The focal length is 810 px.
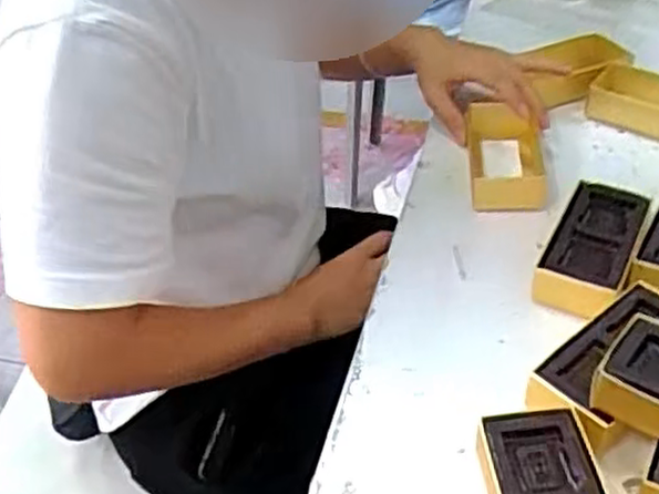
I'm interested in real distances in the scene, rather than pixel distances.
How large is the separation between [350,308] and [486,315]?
0.145 m

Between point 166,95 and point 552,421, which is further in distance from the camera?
point 166,95

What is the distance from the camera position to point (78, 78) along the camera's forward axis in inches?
19.38

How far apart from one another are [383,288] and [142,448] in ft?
0.952

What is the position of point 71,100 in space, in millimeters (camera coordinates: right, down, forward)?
(-155, -88, 494)

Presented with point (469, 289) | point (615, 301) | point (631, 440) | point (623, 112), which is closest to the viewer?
point (631, 440)

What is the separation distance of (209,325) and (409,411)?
20.2 cm

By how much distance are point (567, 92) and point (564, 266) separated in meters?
0.259

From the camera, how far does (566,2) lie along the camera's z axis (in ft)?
2.890

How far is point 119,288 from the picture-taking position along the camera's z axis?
0.520 m

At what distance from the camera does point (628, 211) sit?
1.946 ft

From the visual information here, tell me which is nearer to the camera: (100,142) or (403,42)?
(100,142)

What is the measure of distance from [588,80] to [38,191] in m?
0.496

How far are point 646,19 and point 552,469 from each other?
61.1 centimetres

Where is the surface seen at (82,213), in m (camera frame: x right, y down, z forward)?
(-0.155, -0.021, 0.513)

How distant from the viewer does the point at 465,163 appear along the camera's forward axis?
704 mm

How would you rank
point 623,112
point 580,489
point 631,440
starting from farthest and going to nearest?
point 623,112
point 631,440
point 580,489

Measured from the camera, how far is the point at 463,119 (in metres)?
0.719

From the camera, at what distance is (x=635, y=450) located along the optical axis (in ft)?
1.519

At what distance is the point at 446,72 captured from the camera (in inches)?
29.21

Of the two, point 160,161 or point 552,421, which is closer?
point 552,421

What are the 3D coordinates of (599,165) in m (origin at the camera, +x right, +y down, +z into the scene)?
(0.237, -0.071, 0.710)

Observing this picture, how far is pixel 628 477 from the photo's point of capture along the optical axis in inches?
17.86
